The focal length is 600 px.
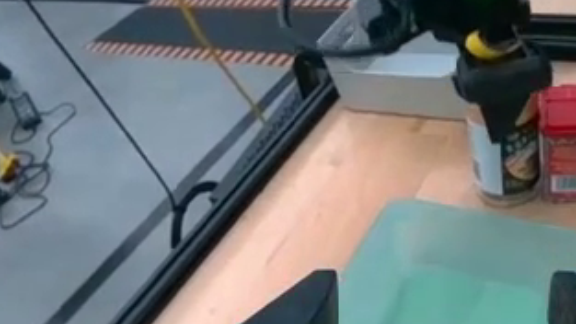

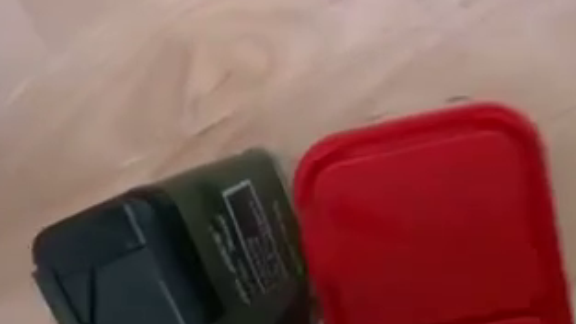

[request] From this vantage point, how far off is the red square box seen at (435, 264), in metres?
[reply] ~0.11 meters
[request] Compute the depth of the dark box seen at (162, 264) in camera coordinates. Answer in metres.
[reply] ~0.12 meters
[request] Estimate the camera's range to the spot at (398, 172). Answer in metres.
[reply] ~0.11 meters
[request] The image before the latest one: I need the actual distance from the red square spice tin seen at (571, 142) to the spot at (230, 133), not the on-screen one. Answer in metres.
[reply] ~1.93 meters
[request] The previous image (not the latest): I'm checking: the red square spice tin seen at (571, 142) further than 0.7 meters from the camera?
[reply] Nope
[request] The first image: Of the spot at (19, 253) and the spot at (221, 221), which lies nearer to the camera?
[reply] The spot at (221, 221)
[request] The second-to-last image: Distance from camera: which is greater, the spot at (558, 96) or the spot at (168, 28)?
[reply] The spot at (168, 28)
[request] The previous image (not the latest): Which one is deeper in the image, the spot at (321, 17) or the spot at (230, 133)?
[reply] The spot at (321, 17)
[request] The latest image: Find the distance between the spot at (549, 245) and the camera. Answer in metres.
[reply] ~0.10 meters
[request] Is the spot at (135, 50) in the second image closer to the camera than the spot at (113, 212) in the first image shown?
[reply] Yep
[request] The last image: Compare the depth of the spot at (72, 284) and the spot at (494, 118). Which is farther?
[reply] The spot at (72, 284)
